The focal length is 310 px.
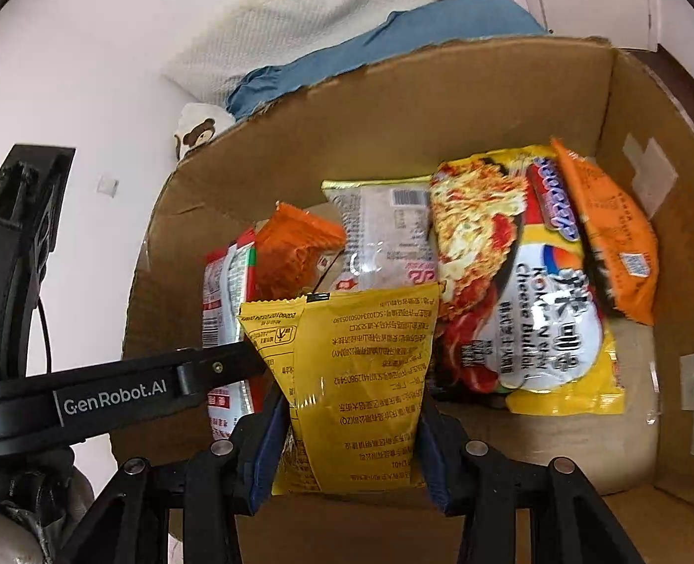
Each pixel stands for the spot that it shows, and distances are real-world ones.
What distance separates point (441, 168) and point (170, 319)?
219mm

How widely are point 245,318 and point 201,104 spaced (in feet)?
4.51

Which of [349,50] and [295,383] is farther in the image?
[349,50]

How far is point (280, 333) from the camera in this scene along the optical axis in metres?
0.11

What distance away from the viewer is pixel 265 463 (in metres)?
0.07

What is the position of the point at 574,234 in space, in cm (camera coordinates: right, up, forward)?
(11.6, 2.7, 12.4)

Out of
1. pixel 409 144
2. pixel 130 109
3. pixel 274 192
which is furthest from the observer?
pixel 130 109

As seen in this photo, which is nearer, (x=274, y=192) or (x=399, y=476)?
(x=399, y=476)

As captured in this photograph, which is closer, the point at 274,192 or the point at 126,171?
the point at 274,192

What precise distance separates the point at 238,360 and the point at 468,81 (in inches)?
7.53

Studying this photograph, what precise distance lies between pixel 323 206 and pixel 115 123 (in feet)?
4.13

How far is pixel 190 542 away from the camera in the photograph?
3.7 centimetres

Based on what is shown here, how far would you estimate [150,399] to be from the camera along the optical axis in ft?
0.23

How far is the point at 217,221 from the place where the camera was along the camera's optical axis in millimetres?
247

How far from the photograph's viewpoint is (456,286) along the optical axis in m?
0.15

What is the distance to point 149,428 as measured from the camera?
15.7 cm

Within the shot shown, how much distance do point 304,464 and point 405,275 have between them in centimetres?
11.5

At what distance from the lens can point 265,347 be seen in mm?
107

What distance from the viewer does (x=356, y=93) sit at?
154mm

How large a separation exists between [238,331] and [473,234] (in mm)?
134

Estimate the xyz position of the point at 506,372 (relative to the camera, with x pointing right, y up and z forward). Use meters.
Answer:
(0.080, -0.044, 0.133)

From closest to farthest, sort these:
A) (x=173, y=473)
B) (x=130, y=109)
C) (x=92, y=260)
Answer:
(x=173, y=473), (x=92, y=260), (x=130, y=109)

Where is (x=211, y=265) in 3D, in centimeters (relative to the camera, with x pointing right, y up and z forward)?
(-8.5, 1.1, 17.8)
